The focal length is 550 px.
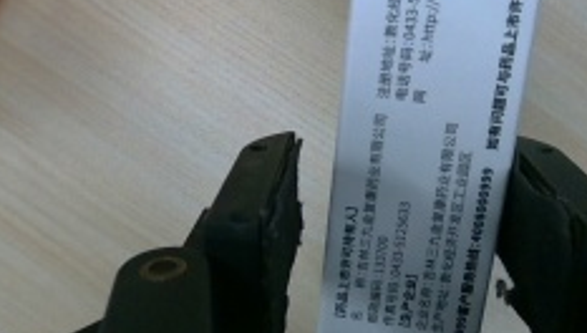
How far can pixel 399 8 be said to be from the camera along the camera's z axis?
0.259 feet

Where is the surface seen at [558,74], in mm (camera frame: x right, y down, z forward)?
(84, -29, 165)

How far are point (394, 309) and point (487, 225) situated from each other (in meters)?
0.03

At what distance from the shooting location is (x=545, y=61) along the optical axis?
0.16m

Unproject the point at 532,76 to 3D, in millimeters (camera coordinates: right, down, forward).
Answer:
(76, -28, 166)

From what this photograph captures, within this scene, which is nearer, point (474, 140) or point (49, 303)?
point (474, 140)

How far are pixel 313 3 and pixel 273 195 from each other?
0.11 m

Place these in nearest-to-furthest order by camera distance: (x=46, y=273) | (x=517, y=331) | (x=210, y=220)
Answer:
(x=210, y=220) < (x=517, y=331) < (x=46, y=273)

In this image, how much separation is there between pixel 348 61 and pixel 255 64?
0.337ft

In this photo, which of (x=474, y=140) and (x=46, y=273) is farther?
(x=46, y=273)

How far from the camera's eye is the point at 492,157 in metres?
0.08

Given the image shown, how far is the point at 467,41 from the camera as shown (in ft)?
0.26

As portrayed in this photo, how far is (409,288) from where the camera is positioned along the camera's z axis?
3.63 inches

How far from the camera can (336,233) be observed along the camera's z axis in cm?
9.2

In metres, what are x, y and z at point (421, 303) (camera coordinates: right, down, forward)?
(0.022, 0.023, 0.092)

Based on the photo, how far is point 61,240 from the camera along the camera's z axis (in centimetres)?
21.2

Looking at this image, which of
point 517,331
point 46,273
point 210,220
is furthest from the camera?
point 46,273

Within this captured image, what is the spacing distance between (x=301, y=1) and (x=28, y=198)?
0.12m

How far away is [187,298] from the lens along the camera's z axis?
6.6 centimetres

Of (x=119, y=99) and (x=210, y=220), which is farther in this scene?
(x=119, y=99)

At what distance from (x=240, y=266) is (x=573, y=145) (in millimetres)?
137

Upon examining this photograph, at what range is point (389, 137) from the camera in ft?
0.28

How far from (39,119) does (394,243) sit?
15.4 centimetres
